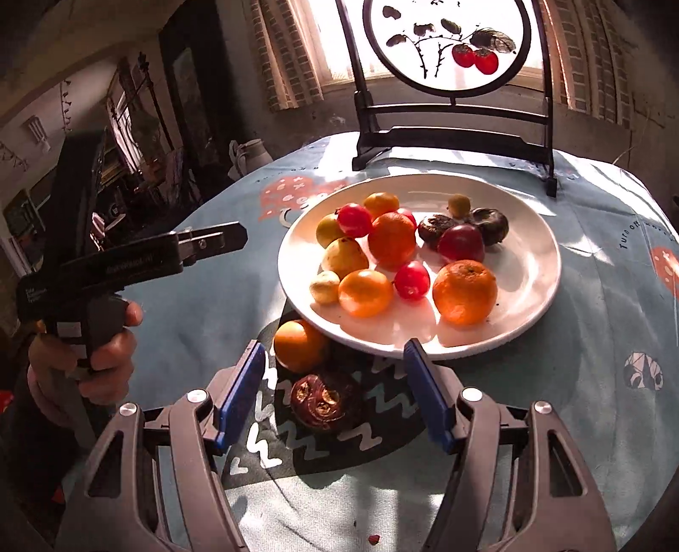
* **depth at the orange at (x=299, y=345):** 16.0 cm
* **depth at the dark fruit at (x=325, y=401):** 13.8 cm
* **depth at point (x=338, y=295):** 18.4 cm
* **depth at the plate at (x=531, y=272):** 17.6 cm
